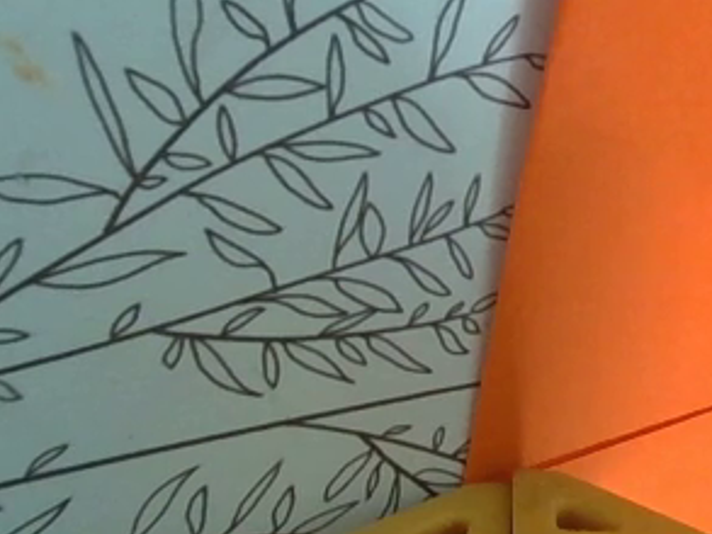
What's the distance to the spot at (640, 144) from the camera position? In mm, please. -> Looks like 79 millimetres.
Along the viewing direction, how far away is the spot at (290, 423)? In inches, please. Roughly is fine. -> Somewhere near 3 inches.
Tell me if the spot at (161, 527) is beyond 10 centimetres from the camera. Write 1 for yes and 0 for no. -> 0
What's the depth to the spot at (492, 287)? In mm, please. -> 82 millimetres or so.
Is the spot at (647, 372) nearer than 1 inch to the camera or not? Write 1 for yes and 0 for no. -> 0
